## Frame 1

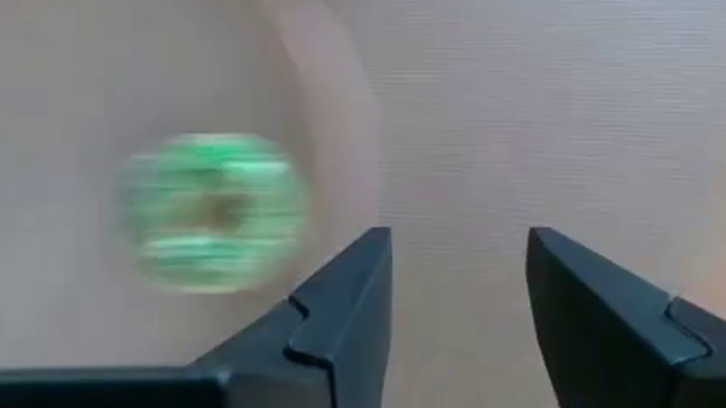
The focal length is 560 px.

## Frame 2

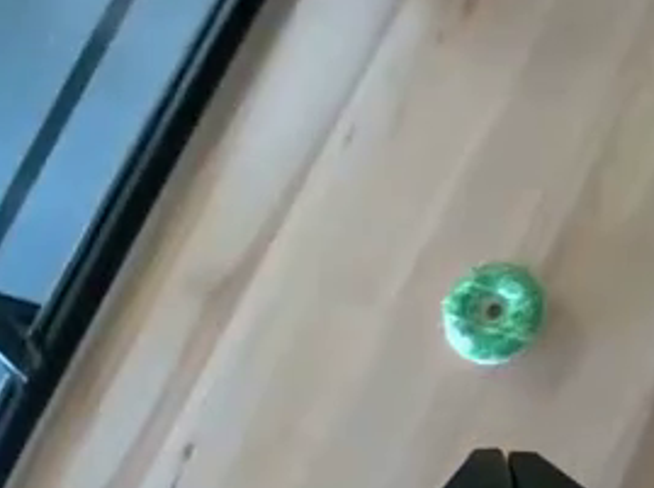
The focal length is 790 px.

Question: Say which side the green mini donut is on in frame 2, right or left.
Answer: right

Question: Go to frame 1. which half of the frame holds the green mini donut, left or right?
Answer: left

